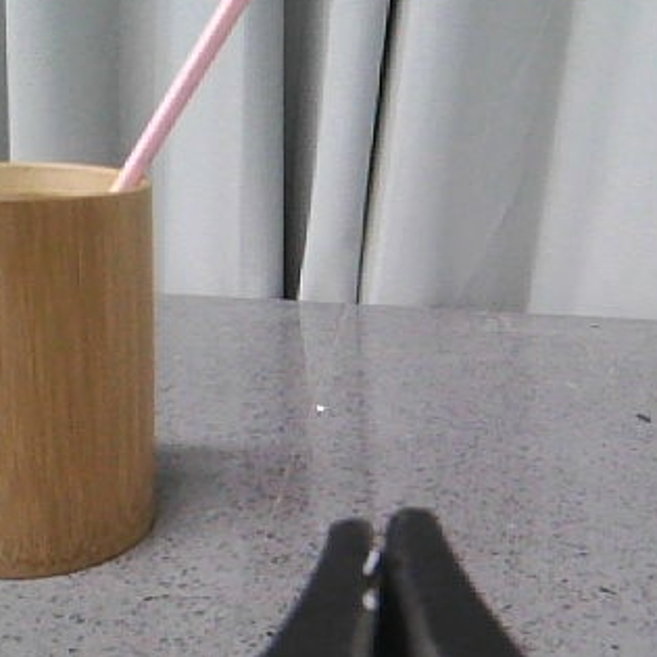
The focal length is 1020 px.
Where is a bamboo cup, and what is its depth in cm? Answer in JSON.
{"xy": [21, 261], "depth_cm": 31.3}
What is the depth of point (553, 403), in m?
0.529
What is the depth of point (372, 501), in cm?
41.1
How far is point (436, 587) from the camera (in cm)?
9.4
